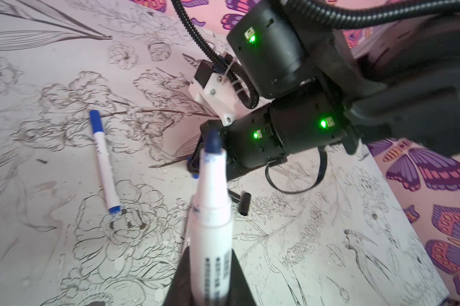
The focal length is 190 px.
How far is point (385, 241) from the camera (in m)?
0.452
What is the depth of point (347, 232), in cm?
40.7
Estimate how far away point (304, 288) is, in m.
0.304
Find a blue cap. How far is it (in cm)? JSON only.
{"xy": [94, 114], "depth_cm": 26.5}
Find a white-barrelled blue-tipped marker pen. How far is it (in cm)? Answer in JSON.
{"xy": [105, 169], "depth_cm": 23.9}
